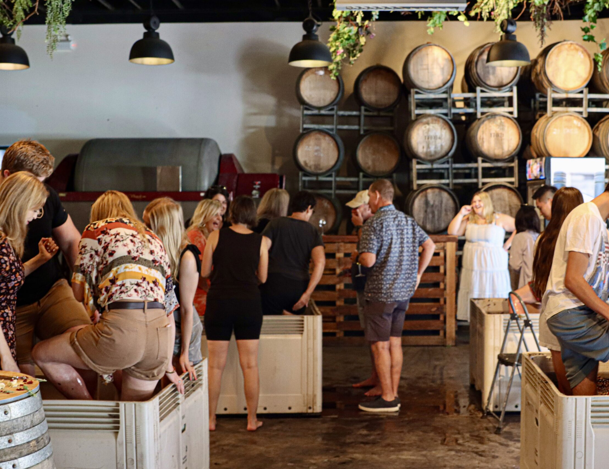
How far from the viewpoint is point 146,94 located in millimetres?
8813

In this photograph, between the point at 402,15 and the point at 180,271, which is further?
the point at 402,15

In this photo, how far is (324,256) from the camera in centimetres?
508

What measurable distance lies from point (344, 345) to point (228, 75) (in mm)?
3754

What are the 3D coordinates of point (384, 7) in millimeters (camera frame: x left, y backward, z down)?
(-508, -4304, -1434)

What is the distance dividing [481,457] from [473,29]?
5948 millimetres

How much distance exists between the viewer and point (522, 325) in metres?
4.98

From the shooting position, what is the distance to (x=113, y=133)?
8881 millimetres

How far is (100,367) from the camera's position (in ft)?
9.43

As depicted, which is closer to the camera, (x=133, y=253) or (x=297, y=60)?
(x=133, y=253)

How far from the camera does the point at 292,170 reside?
344 inches

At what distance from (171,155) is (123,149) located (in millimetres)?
611

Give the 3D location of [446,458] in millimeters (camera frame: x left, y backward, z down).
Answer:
(-866, -4170, 1357)

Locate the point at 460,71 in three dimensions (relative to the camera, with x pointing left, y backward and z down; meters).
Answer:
(-1.95, -8.51, -2.03)

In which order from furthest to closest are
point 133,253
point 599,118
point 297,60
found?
point 599,118 → point 297,60 → point 133,253

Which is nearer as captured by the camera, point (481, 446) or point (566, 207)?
point (566, 207)

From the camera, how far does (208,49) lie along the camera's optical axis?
8.74 meters

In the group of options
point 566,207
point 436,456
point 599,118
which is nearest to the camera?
point 566,207

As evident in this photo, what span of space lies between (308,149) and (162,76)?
2.33 metres

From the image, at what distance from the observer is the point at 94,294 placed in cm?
297

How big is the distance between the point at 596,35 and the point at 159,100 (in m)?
5.59

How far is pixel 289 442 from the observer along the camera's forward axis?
14.6 ft

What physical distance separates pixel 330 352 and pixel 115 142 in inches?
138
